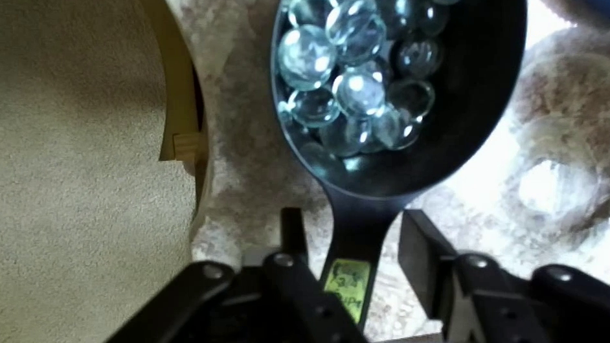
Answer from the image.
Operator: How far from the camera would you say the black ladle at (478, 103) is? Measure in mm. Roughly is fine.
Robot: Approx. 177mm.
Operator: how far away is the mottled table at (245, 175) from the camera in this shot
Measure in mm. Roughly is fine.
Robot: Approx. 187mm.
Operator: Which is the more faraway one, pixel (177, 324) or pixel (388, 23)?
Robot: Pixel (388, 23).
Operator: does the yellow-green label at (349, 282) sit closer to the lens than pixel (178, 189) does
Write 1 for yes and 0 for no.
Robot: 1
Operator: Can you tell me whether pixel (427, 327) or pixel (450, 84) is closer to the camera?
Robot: Pixel (450, 84).
